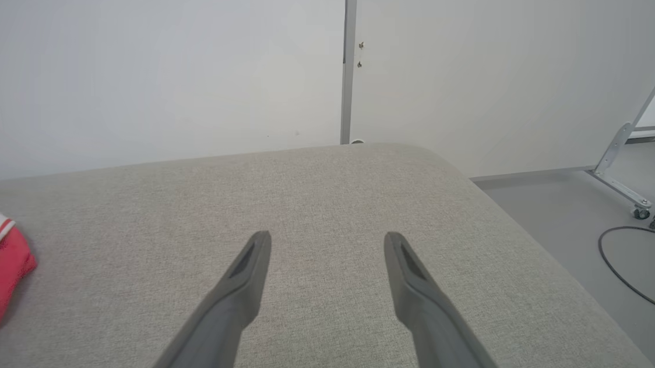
I need to know if point [205, 154] is closer than 32 cm to the camera.
A: No
B: Yes
Answer:
A
I need to know if point [462, 348] is closer than 10 cm to the camera.
A: No
B: Yes
Answer:
B
I need to know if point [548, 230] is closer than 40 cm to the camera.
A: No
B: Yes
Answer:
A
